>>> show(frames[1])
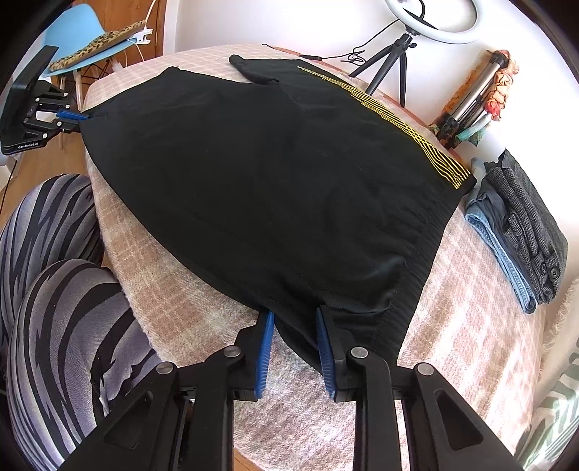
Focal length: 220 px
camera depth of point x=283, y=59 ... 38.2 centimeters.
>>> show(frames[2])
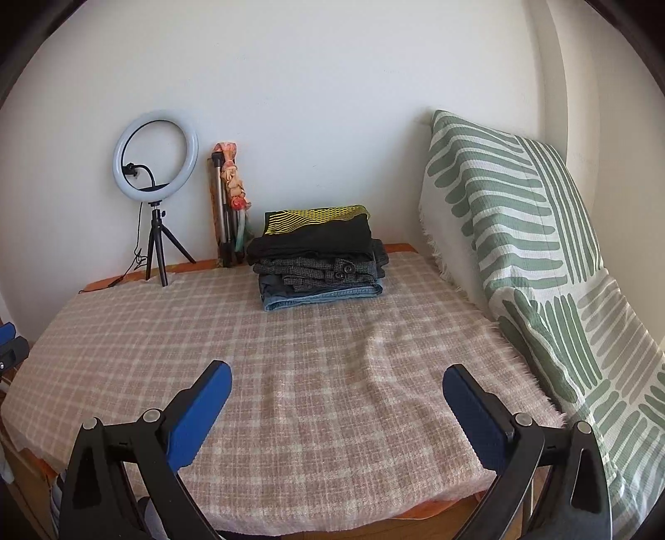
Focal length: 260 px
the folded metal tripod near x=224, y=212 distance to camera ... 57.2 centimeters.
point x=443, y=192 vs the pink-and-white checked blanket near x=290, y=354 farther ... Point x=443, y=192.
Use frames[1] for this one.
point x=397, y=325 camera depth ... 13.3 centimeters.
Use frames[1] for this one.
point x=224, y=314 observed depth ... 12.3 centimeters.
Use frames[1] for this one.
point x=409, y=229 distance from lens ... 17.7 centimeters.
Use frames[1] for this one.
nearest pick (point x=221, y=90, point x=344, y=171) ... Point x=344, y=171.
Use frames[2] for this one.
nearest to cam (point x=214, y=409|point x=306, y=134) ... Point x=214, y=409.
